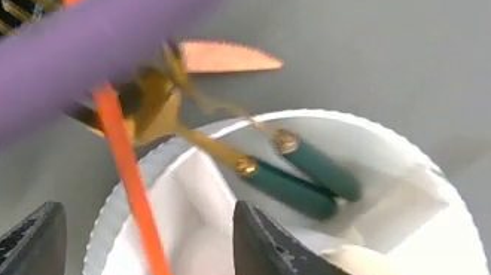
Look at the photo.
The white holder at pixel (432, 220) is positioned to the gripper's right.
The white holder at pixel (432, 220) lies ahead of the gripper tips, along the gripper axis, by 37 millimetres.
